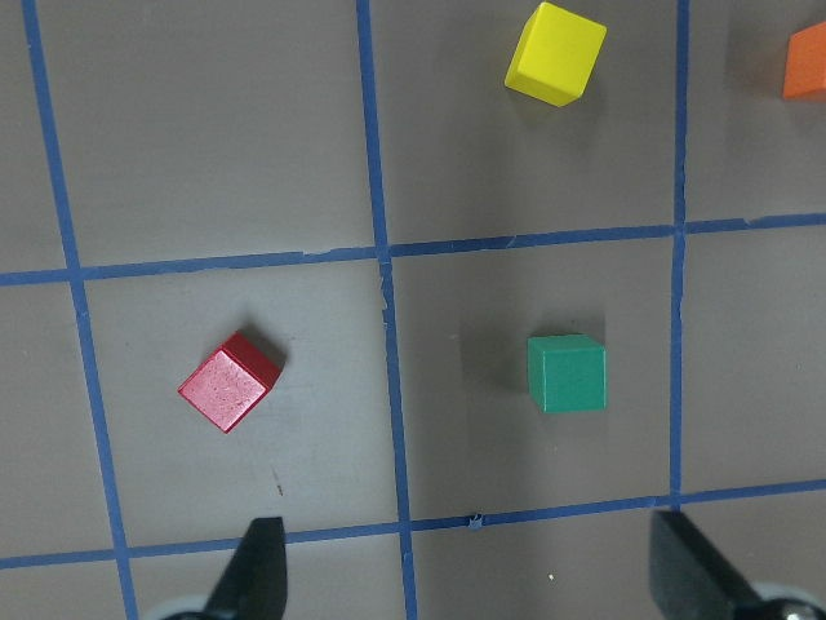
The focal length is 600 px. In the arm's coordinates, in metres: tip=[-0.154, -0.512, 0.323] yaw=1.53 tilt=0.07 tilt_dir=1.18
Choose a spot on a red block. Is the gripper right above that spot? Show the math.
Red block: pixel (236, 375)
Spot straight below the gripper: (407, 327)
Error right in the picture ≈ -0.127 m
Error up in the picture ≈ -0.022 m
Picture right, in the arm's axes = (cos(yaw), sin(yaw)) = (cos(1.53), sin(1.53)) = (0.041, 0.999)
Picture up, in the arm's axes = (-sin(yaw), cos(yaw)) = (-0.999, 0.041)
Move = error right × picture right + error up × picture up = -0.127 × (0.041, 0.999) + (-0.022) × (-0.999, 0.041) = (0.017, -0.128) m
Goal = tip + move = (-0.154, -0.512) + (0.017, -0.128) = (-0.137, -0.640) m
Length of the move = √(0.017² + (-0.128)²) = 0.129 m
Lined up (within 0.02 m)? 0.129 ≥ 0.02, so no
